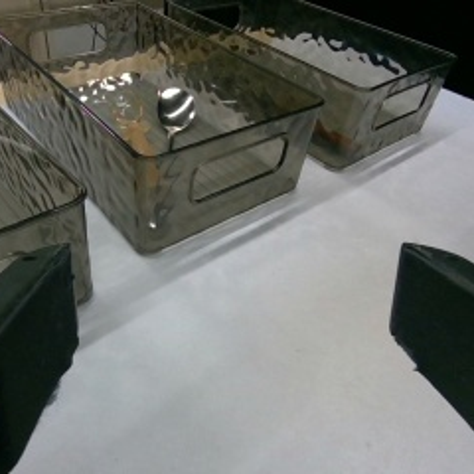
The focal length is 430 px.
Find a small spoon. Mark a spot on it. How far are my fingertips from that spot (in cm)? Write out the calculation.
Where the fingertips would meet: at (237, 265), depth ~ 11.4 cm
Small spoon: at (176, 103), depth ~ 38.5 cm
Forward = object depth - fingertip depth = 38.5 - 11.4 = 27.1 cm
Right of the fingertips ~ -3.2 cm
Down from the fingertips ~ -12.8 cm
Total distance = sqrt(forward**2 + right**2 + down**2) = sqrt(27.1**2 + (-3.2)**2 + (-12.8)**2) = 30.1 cm
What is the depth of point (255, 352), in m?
0.236
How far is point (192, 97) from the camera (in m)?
0.422
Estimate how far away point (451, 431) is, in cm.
21.1
